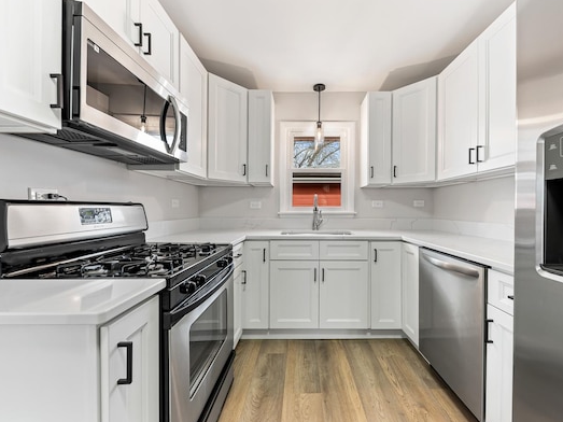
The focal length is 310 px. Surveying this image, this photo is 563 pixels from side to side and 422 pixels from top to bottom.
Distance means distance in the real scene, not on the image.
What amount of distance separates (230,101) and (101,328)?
7.89ft

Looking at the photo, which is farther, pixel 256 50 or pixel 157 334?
pixel 256 50

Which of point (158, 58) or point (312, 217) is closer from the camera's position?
point (158, 58)

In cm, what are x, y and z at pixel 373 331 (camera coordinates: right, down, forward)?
(81, 106, 270)

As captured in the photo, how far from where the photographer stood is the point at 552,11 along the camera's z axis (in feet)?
2.75

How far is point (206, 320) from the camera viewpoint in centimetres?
153

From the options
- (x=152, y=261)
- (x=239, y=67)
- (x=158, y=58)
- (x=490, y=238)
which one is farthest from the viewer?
(x=239, y=67)

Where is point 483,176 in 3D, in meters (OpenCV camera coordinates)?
(1.45, -0.25, 2.12)

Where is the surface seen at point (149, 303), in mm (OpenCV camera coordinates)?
(-429, 301, 1055)

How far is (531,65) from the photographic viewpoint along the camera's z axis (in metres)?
0.92

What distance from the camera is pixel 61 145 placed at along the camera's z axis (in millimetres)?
1496

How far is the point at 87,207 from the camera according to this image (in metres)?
1.55

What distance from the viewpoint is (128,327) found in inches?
35.8

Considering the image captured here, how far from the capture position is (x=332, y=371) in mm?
2171

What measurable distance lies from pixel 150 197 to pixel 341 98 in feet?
7.20

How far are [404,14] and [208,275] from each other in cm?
203

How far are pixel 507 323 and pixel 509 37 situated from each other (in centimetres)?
148

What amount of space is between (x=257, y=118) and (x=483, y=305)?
233cm

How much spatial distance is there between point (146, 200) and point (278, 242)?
3.51 ft

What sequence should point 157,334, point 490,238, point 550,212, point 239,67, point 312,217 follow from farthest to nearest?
1. point 312,217
2. point 239,67
3. point 490,238
4. point 157,334
5. point 550,212

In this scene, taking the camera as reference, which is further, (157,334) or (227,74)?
(227,74)

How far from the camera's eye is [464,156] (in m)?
2.11

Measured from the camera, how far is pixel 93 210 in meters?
1.59
